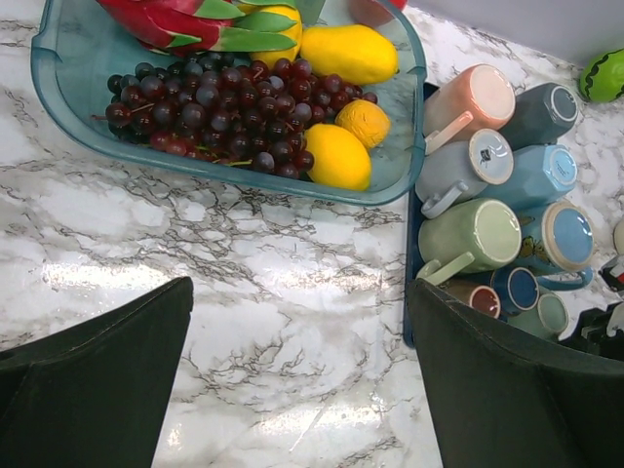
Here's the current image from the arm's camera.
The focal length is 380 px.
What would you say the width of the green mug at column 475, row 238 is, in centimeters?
About 7.9 centimeters, judging by the image.
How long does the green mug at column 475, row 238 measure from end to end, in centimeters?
Approximately 11.6 centimeters.
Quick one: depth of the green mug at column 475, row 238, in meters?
About 0.412 meters from the camera.
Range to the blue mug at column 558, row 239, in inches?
Close to 16.7 inches.
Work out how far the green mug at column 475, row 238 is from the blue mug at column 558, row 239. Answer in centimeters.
approx 10.0 centimeters
